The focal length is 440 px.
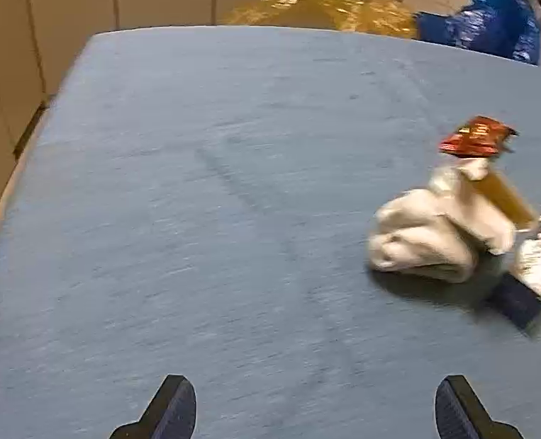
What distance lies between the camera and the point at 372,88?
1.434ft

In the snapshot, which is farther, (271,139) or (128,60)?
(128,60)

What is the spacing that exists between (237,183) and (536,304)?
0.709 ft

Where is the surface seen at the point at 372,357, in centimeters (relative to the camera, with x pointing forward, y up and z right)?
(22.2, -7.4, 5.4)

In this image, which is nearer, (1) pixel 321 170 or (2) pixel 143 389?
(2) pixel 143 389

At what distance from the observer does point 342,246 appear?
0.915 feet

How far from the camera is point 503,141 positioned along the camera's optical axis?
1.207 ft

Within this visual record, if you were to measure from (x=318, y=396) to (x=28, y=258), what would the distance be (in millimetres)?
197

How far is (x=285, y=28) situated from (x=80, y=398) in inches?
19.30

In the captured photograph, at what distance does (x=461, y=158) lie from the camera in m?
0.367

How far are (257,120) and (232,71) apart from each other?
9.4cm

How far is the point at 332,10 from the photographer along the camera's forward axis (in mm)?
964

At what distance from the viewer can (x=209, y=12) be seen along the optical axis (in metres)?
1.467

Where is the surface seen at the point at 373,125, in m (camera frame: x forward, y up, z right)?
(0.386, 0.087, 0.092)

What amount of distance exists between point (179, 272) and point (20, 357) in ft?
0.349

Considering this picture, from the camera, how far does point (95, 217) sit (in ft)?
0.916

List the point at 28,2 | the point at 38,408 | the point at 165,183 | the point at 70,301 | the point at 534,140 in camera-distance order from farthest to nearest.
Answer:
the point at 28,2 > the point at 534,140 > the point at 165,183 > the point at 70,301 > the point at 38,408

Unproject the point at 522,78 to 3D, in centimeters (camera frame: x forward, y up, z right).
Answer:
(54.1, 21.7, 35.8)

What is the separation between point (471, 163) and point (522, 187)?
18.1 centimetres

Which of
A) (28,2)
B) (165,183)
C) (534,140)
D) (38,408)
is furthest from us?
(28,2)

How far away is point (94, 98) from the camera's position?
0.386m

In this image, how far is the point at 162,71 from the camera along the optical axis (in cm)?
42.8

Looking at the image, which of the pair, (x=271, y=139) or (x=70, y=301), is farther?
(x=271, y=139)
